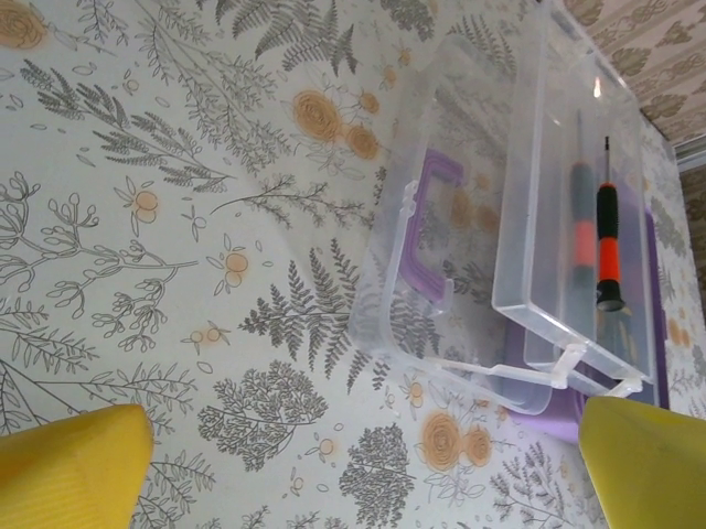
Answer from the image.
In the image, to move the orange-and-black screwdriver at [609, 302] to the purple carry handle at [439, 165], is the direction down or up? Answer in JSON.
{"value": "up"}
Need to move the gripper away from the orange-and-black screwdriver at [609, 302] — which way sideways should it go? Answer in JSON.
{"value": "left"}
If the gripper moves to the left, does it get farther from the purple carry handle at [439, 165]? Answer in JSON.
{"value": true}
